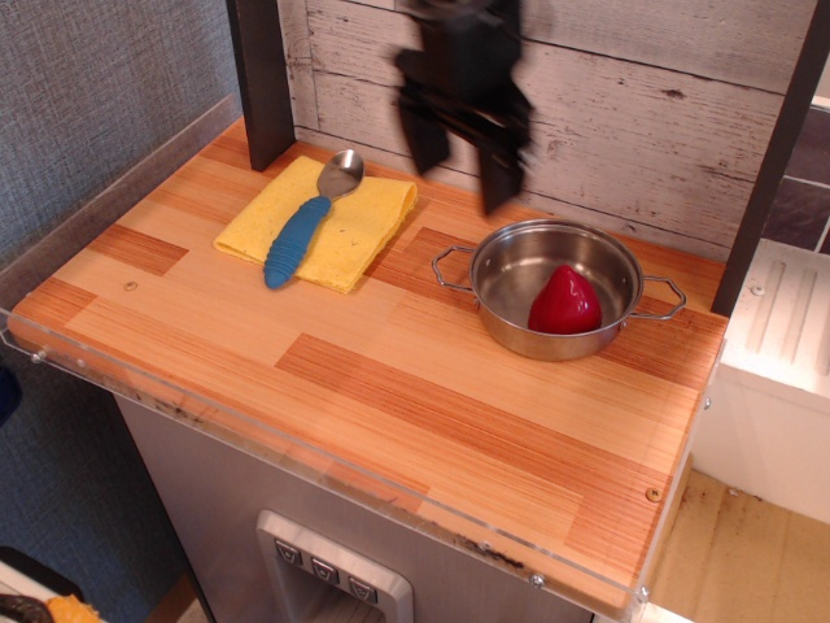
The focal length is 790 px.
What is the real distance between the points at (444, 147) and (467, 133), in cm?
4.9
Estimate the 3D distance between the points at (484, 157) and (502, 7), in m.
0.07
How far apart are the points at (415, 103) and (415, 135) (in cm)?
1.9
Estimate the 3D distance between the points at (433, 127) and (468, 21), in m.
0.09
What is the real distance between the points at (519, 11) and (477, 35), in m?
0.03
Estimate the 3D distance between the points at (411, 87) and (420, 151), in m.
0.04
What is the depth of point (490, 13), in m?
0.37
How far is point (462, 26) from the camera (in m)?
0.36
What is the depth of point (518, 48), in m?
0.39
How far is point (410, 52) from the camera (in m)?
0.42
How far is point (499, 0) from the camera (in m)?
0.37
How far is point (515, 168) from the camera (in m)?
0.41
